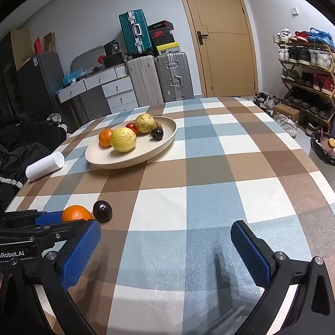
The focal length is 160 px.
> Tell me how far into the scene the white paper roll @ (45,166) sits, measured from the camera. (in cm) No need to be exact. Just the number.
32
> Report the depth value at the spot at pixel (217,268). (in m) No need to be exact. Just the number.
0.12
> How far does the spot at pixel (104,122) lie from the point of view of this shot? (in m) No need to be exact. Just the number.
0.59
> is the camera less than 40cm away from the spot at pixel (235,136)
yes
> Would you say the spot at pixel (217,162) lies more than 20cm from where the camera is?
yes
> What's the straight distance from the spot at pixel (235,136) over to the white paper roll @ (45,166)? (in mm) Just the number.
460
